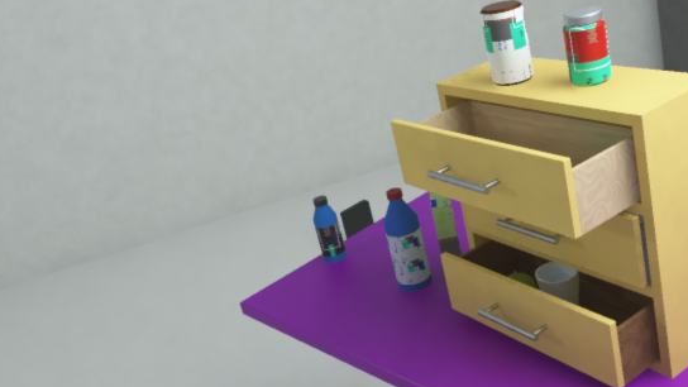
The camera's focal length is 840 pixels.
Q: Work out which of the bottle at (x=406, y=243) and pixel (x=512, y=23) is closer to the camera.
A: Pixel (x=512, y=23).
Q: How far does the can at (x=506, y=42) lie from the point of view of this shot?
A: 4.2 ft.
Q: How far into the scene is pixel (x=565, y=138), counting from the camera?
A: 4.1 ft.
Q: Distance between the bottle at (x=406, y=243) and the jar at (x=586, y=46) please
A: 1.8 ft.
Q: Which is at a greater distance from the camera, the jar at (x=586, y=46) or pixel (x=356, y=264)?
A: Pixel (x=356, y=264).
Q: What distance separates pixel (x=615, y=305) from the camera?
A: 4.5 ft.
